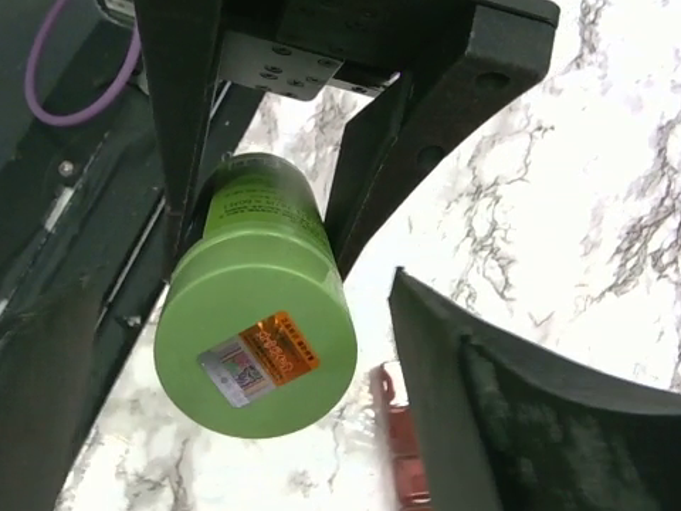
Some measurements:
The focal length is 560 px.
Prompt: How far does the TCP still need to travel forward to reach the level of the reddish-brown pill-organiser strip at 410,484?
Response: 13 mm or so.

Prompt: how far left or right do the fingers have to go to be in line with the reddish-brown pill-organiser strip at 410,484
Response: Around 96 mm right.

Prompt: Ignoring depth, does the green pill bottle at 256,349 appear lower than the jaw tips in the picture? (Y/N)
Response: Y.

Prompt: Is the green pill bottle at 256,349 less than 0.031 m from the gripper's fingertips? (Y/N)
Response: Y

